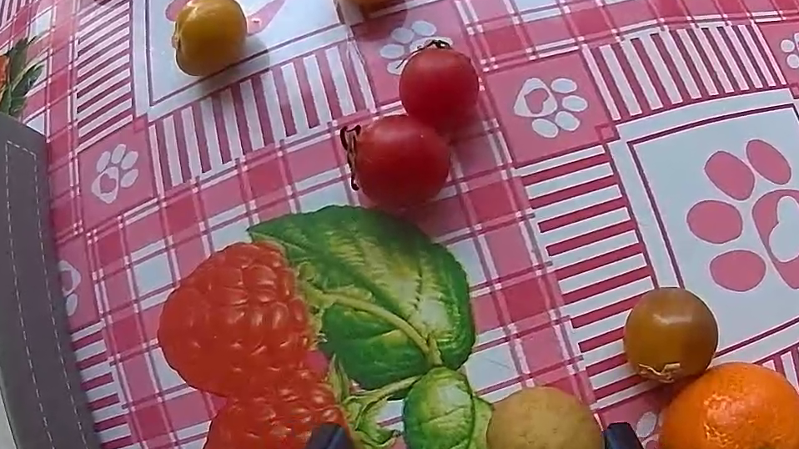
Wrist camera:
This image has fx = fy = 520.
Prompt: right or left: to end up in the horizontal centre of the frame, which way does the round tan fruit seen at <543, 442> move? Format: JSON
Response: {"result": "left"}

Prompt: So if the round tan fruit seen at <543, 442> were to go to where the red cherry tomato seen at <399, 156> is, what's that move in the camera's left/right, up/down and forward/back? (Unit: meters) Use signs: + is right and up and forward. Format: JSON
Response: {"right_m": -0.031, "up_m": 0.062, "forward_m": 0.007}

Prompt: With the gripper fingers opening to 0.01 metres, is the red cherry tomato seen at <399, 156> narrow enough to fit between them? Format: JSON
Response: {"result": false}

